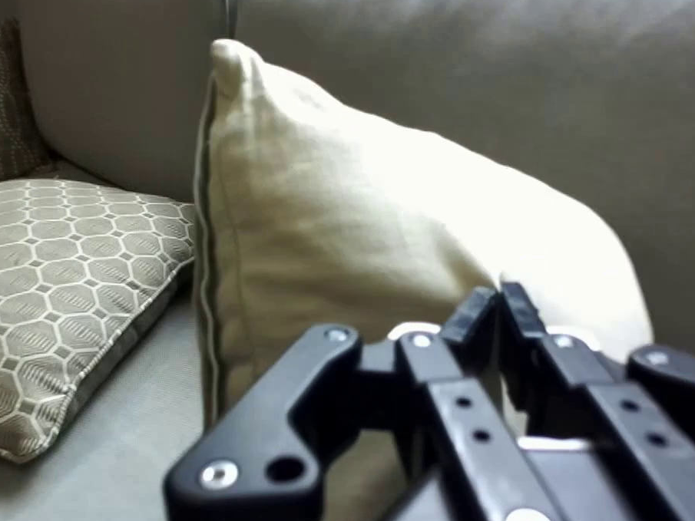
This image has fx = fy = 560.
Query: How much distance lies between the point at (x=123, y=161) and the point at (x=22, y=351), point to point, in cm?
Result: They're about 58.2 cm apart.
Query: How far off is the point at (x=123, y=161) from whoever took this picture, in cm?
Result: Its depth is about 109.7 cm.
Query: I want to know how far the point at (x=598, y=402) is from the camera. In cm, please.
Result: Roughly 9.5 cm from the viewpoint.
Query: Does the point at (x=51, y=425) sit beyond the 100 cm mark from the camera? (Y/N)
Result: N.
